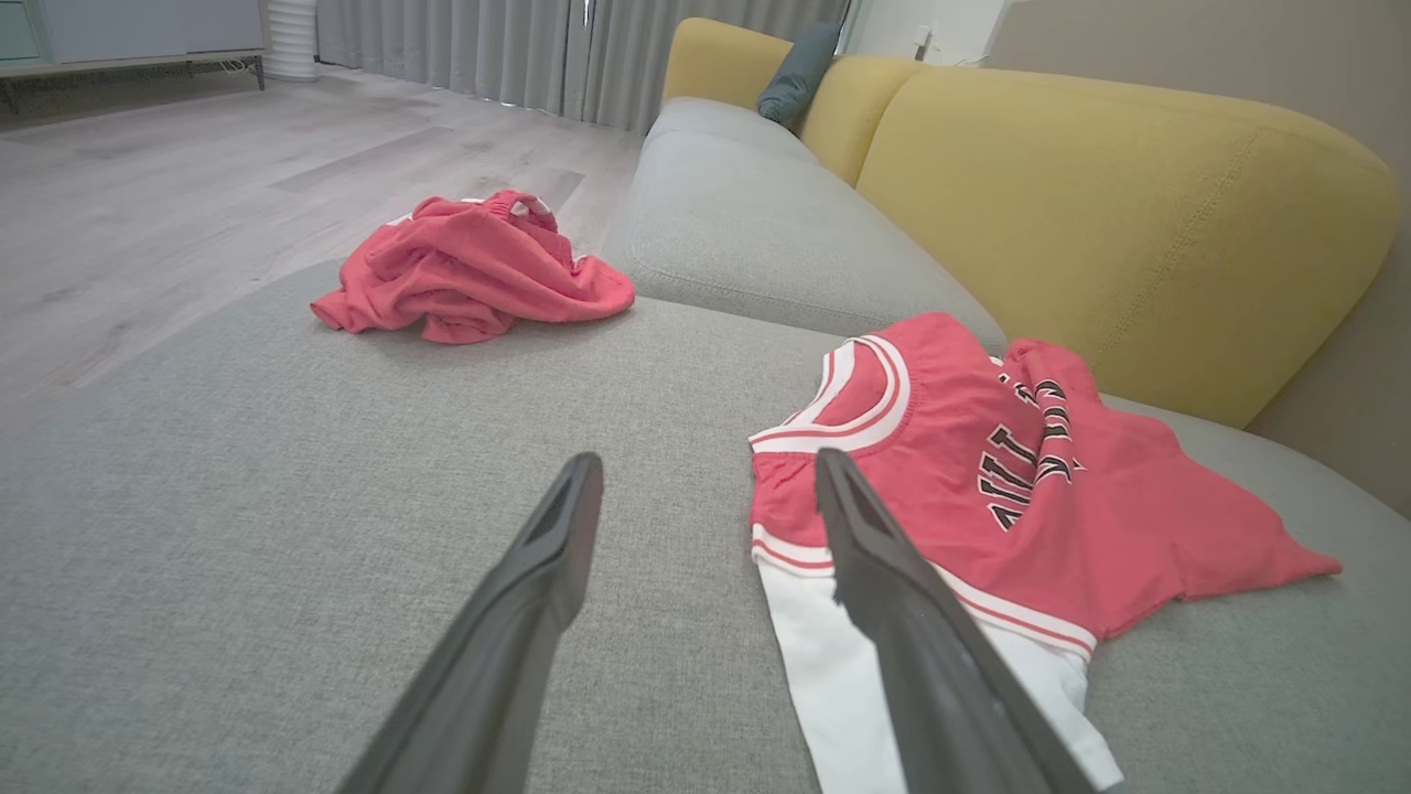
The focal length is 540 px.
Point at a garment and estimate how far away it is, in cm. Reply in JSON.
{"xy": [467, 266], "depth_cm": 31.5}
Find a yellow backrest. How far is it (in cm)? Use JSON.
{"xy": [1159, 222], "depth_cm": 59.3}
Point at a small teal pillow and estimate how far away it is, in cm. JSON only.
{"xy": [786, 97], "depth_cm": 218.1}
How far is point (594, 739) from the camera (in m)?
0.173
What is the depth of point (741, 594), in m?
0.223
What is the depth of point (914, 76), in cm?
141.9
